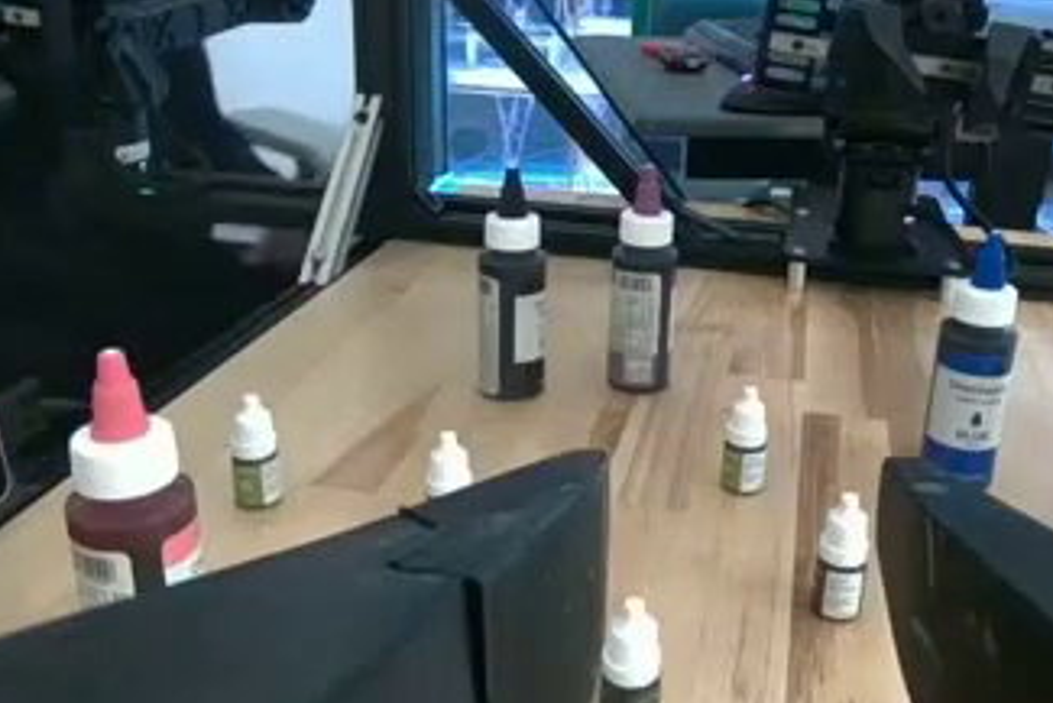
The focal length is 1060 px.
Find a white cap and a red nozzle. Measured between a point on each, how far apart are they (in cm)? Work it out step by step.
White cap: at (633, 633), depth: about 31.6 cm
Red nozzle: at (115, 393), depth: about 29.2 cm
Gap across the image: about 16.1 cm
Depth gap = 31.6 - 29.2 = 2.4 cm
Straight-line distance = sqrt(gap across the image^2 + depth gap^2) = sqrt(16.1^2 + 2.4^2) = 16.3 cm
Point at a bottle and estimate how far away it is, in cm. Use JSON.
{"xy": [131, 510], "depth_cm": 29.6}
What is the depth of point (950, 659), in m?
0.086
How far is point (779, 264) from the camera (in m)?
0.753
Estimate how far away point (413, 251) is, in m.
0.759
